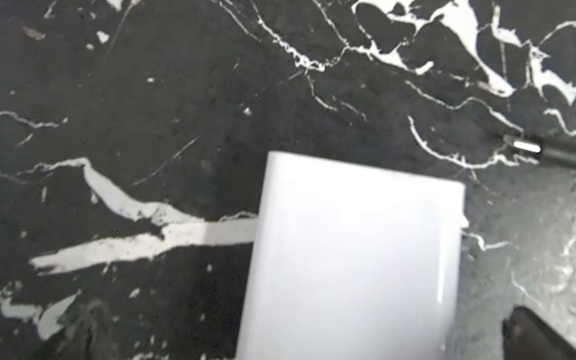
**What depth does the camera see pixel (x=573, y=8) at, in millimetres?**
118 mm

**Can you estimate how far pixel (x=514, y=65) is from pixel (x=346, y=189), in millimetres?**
71 mm

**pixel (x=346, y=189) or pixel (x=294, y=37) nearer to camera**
pixel (x=346, y=189)

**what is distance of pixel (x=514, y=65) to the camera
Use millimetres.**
120 mm

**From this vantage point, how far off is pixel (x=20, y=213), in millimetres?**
133 mm

